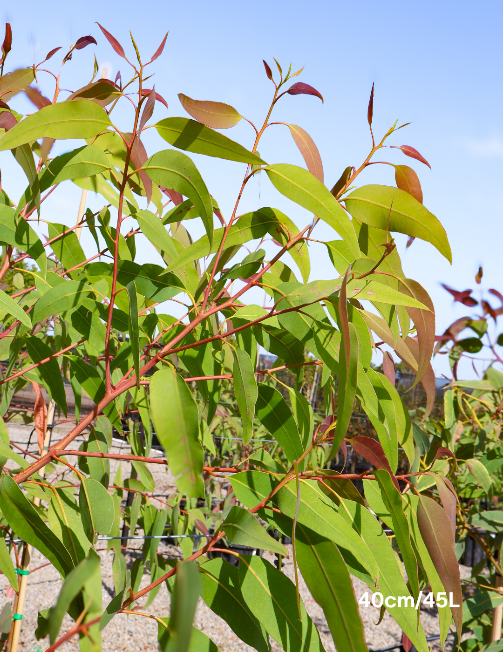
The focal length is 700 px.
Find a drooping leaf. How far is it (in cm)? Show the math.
Position in the image: (441, 552)
Edge pixels: (425, 497), (459, 635)
Size in pixels = sqrt((459 - 425)**2 + (635 - 497)**2) = 142 px
Physical size ~ 13.6 cm
Distance = focal length * physical size / size in pixels = 700 * 13.6 / 142 = 67.0 cm
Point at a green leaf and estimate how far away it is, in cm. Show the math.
Position in the image: (309, 516)
Edge pixels: (241, 472), (379, 571)
Size in pixels = sqrt((379 - 241)**2 + (571 - 472)**2) = 170 px
Physical size ~ 14.4 cm
Distance = focal length * physical size / size in pixels = 700 * 14.4 / 170 = 59.3 cm
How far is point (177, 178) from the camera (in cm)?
61.4
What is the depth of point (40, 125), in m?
0.58
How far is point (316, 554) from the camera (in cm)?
56.4
